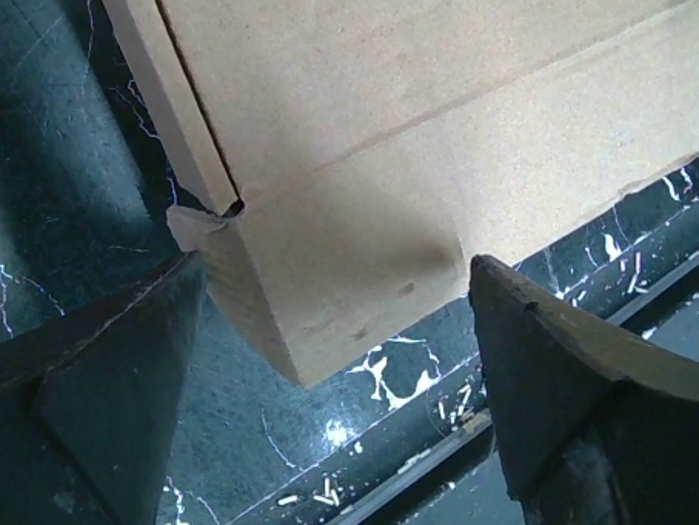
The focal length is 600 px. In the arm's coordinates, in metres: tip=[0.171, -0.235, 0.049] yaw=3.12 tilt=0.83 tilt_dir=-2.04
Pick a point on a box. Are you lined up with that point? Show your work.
Box: pixel (419, 39)
Spot straight below the gripper: (333, 269)
Gap right in the picture: about 0.015 m
Gap up in the picture: about 0.055 m
Picture right, in the arm's axes = (cos(yaw), sin(yaw)) = (cos(3.12), sin(3.12)) = (-1.000, 0.022)
Picture up, in the arm's axes = (-sin(yaw), cos(yaw)) = (-0.022, -1.000)
Move = gap right * picture right + gap up * picture up = 0.015 * (-1.000, 0.022) + 0.055 * (-0.022, -1.000) = (-0.016, -0.055) m
Target = tip + move = (0.171, -0.235) + (-0.016, -0.055) = (0.155, -0.290) m
Distance to move = sqrt((-0.016)^2 + (-0.055)^2) = 0.057 m
Lined up (within 0.02 m)? 0.057 >= 0.02, so no
